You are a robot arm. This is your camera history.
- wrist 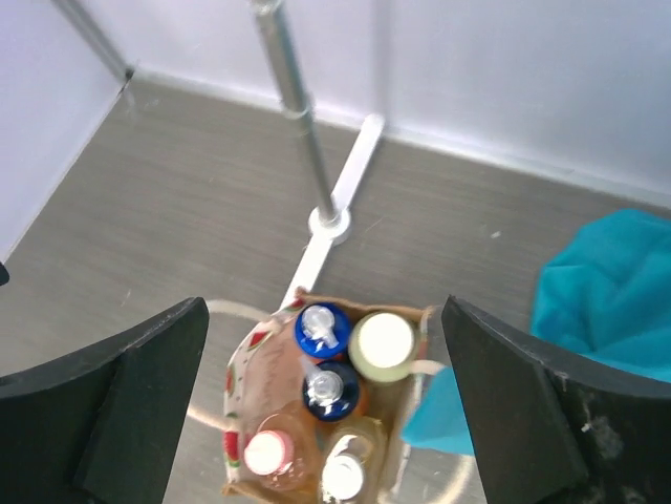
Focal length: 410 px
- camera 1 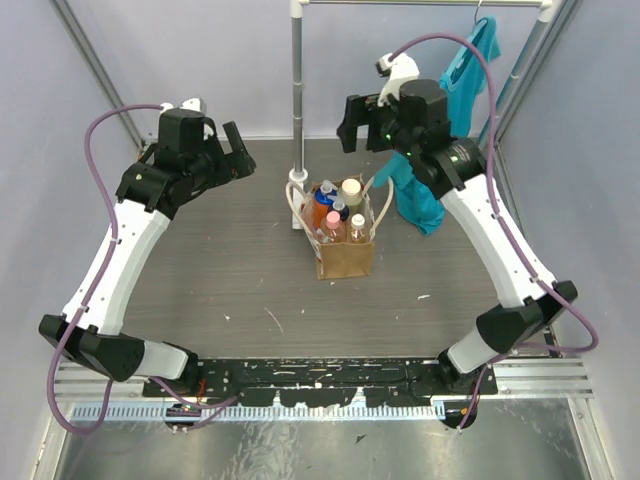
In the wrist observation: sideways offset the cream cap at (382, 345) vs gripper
4.9 cm right
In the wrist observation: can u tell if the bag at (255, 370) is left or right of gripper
left
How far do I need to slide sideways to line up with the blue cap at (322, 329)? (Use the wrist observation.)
0.5 cm left
